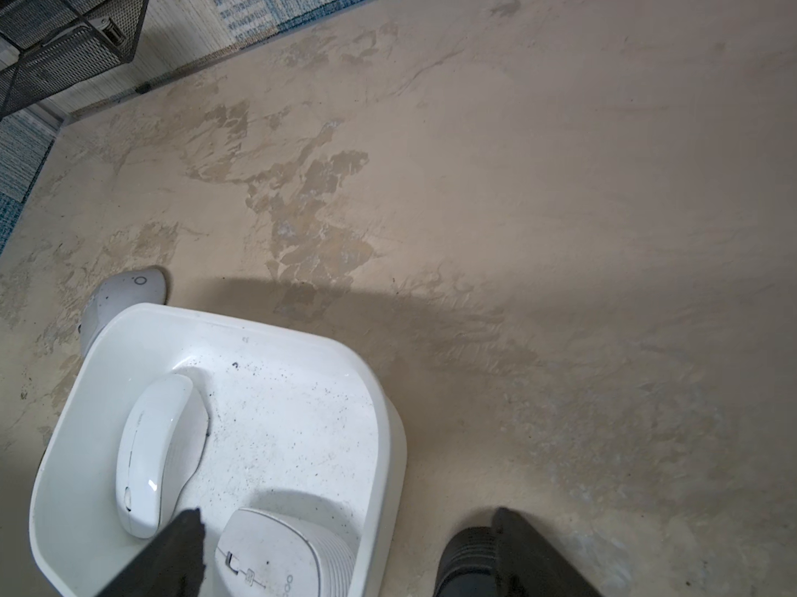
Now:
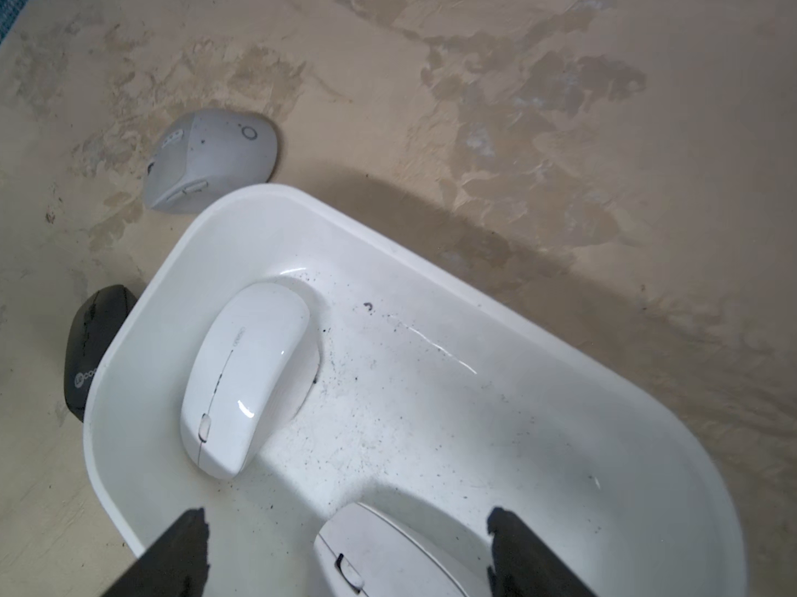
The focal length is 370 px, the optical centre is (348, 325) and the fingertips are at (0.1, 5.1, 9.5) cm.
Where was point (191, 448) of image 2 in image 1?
[124, 521]
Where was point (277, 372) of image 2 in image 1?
[169, 435]
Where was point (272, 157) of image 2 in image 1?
[161, 290]
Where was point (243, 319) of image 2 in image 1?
[143, 406]
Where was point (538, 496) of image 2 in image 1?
[360, 450]
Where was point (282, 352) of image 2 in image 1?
[171, 420]
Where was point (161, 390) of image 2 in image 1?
[96, 483]
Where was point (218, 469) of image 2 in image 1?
[144, 528]
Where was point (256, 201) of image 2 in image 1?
[129, 320]
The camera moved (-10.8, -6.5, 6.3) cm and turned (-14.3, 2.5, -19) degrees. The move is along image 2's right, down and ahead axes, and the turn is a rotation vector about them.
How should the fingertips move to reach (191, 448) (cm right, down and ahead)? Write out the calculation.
Match in image 1: (124, 521)
Lens distortion: small
Corrected for the turn = (124, 521) rotated by (14.3, -2.5, 19) degrees = (83, 340)
Parallax in x = 83 - 191 = -108 px
Pixels from centre = 83 - 348 = -265 px
Depth = (focal length · move right - pixels from centre · move ahead) / parallax = (370 · (-10.8) - (-265) · 6.3) / (-108) = (-3996 - (-1669.5)) / (-108) = -2326.5 / (-108) = 21.5 cm
Right of the camera ≈ -9.1 cm
Down from the camera ≈ 6.7 cm
From the fingertips = (right, down, depth) - fingertips = (-9.1, 6.7, 21.5) - (0.1, 5.1, 9.5) = (-9.2, 1.6, 12.0) cm
Would closing now pinch that exact spot? no
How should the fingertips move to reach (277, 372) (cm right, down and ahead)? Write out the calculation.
Match in image 1: (169, 435)
Lens distortion: small
Corrected for the turn = (169, 435) rotated by (14.3, -2.5, 19) degrees = (142, 277)
Parallax in x = 142 - 277 = -135 px
Pixels from centre = 142 - 348 = -206 px
Depth = (focal length · move right - pixels from centre · move ahead) / parallax = (370 · (-10.8) - (-206) · 6.3) / (-135) = (-3996 - (-1297.8)) / (-135) = -2698.2 / (-135) = 20.0 cm
Right of the camera = (x - centre x) · depth / focal length = (277 - 348) · 20.0 / 370 = -3.8 cm
Down from the camera = (y - centre y) · depth / focal length = (372 - 325) · 20.0 / 370 = 2.5 cm
From the fingertips = (right, down, depth) - fingertips = (-3.8, 2.5, 20.0) - (0.1, 5.1, 9.5) = (-3.9, -2.6, 10.5) cm
Would closing now pinch that exact spot? no
